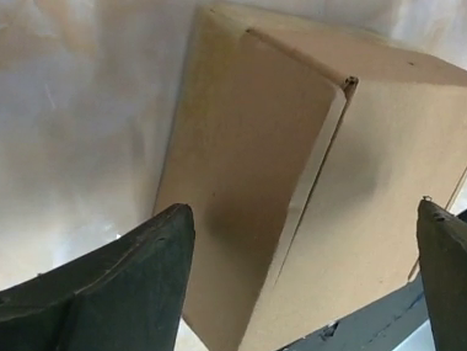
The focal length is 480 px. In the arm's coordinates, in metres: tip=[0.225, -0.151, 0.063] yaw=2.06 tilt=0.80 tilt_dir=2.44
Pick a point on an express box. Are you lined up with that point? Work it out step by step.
Express box: pixel (317, 190)
Where the gripper would land if lowered straight down: (303, 215)
Error right in the image ≈ -0.003 m
Error up in the image ≈ 0.018 m
Image right, in the arm's axes = (cos(yaw), sin(yaw)) = (cos(2.06), sin(2.06)) = (-0.470, 0.883)
Image up, in the arm's axes = (-sin(yaw), cos(yaw)) = (-0.883, -0.470)
Move = error right × image right + error up × image up = -0.003 × (-0.470, 0.883) + 0.018 × (-0.883, -0.470) = (-0.014, -0.011) m
Goal = tip + move = (0.225, -0.151) + (-0.014, -0.011) = (0.211, -0.162) m
Distance to move = √((-0.014)² + (-0.011)²) = 0.018 m
Lined up (within 0.02 m)? 0.018 < 0.02, so yes
